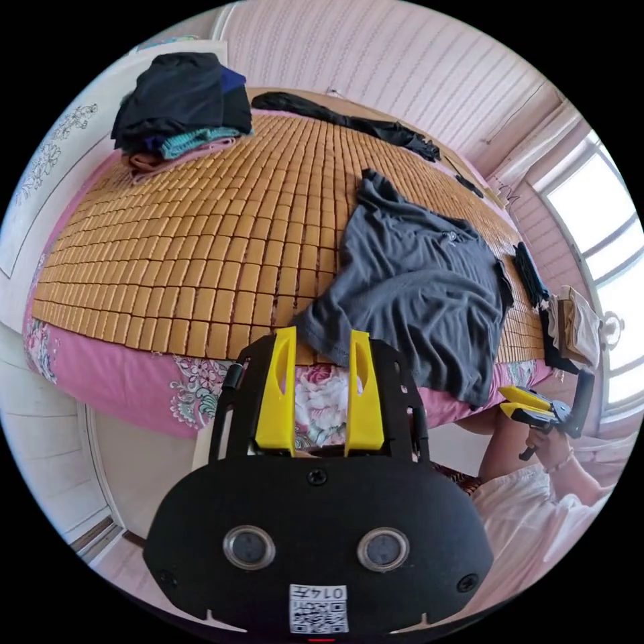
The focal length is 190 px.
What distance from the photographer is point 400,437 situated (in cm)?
6.1

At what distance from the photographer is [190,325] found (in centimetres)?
17.0

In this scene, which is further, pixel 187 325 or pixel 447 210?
pixel 447 210

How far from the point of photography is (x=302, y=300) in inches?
8.27

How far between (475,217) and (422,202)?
34.6cm

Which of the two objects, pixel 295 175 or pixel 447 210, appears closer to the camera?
pixel 295 175

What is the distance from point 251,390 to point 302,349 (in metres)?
0.120

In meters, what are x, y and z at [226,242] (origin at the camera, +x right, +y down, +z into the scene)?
(-0.123, -0.107, 0.203)

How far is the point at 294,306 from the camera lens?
0.680ft

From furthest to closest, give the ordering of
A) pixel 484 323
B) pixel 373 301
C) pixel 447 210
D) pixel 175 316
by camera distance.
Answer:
pixel 447 210, pixel 484 323, pixel 373 301, pixel 175 316

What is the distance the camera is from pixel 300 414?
0.185m

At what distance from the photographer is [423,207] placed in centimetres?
35.7

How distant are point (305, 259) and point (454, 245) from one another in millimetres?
356

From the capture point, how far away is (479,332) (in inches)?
11.24

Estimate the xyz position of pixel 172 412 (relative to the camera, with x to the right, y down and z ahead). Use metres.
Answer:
(-0.157, 0.086, 0.144)

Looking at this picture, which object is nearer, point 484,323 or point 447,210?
point 484,323

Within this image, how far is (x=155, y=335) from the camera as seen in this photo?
15.5 centimetres

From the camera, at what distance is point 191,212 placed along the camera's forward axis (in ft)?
0.666

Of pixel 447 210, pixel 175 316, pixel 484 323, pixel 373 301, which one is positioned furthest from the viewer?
pixel 447 210

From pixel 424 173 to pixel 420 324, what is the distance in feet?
1.963

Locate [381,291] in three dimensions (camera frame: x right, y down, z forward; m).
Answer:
(0.073, -0.048, 0.235)

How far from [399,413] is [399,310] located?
19.6cm

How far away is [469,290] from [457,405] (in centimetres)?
22.5
